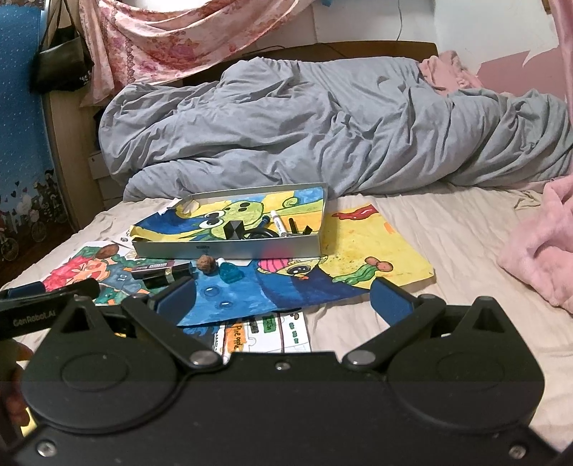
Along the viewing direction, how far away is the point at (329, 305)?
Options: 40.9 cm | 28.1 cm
28.1 cm
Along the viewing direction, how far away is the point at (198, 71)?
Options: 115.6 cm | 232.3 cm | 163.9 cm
115.6 cm
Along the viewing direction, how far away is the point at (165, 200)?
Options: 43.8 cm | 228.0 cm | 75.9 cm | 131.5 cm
75.9 cm
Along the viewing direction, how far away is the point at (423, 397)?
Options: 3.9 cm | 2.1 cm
3.9 cm
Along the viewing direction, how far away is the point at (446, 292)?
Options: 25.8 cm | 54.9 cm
25.8 cm
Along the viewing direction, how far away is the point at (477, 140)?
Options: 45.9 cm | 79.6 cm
45.9 cm
